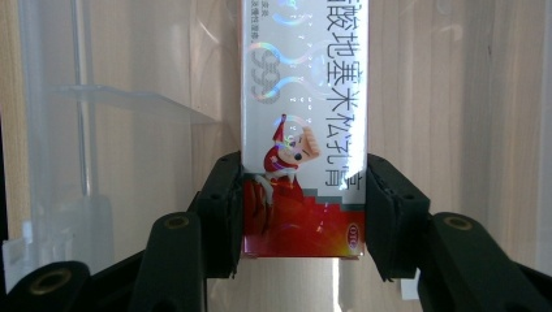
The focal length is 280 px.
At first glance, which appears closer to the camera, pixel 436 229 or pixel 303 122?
pixel 436 229

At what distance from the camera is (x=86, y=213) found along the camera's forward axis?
167 millimetres

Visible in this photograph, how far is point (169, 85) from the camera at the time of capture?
0.16m

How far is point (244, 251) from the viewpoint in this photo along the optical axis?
0.09 meters

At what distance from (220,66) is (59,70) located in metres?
0.09

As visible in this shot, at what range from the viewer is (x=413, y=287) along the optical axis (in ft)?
0.56

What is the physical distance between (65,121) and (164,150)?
0.06 meters

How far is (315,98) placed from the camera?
0.09 meters

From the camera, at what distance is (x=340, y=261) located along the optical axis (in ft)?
0.56

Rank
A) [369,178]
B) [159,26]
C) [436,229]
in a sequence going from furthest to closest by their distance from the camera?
1. [159,26]
2. [369,178]
3. [436,229]

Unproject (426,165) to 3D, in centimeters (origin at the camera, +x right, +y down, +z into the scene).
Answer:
(8.9, 0.6, 16.6)

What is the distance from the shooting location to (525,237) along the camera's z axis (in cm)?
17.0

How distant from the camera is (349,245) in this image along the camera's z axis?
0.296ft

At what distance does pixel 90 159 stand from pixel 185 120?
0.199 feet

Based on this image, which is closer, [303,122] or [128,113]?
[303,122]

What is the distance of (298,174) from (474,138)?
5.28 inches

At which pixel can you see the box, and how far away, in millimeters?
(306, 98), 89 millimeters

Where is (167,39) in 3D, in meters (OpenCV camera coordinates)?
(-0.062, -0.066, 0.160)
